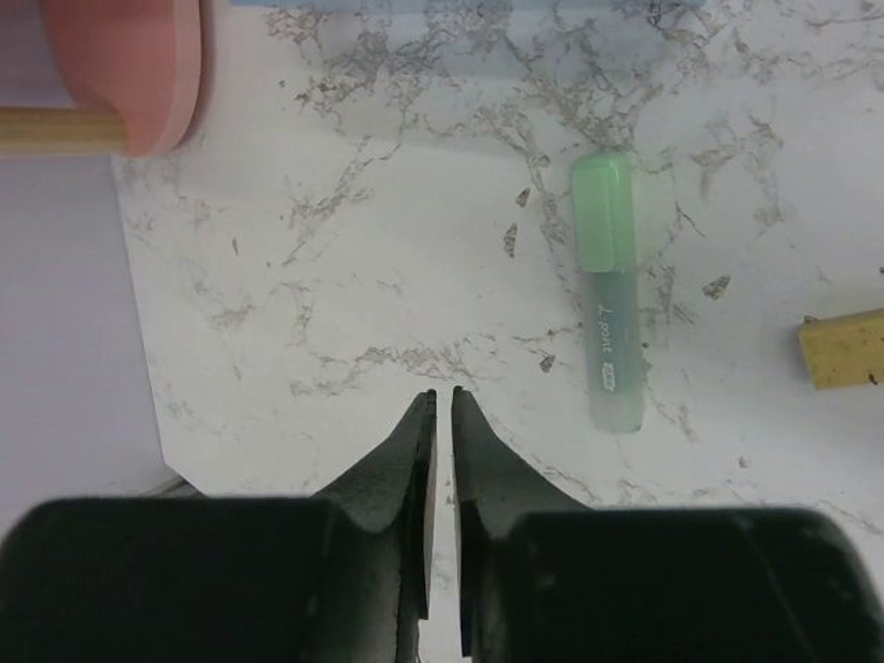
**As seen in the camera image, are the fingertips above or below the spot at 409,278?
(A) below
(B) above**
(A) below

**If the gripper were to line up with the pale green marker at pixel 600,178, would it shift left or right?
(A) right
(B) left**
(A) right

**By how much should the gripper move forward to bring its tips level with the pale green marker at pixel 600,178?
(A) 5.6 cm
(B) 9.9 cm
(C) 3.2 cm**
(B) 9.9 cm

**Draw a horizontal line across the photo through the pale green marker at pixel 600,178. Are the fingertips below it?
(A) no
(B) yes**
(B) yes

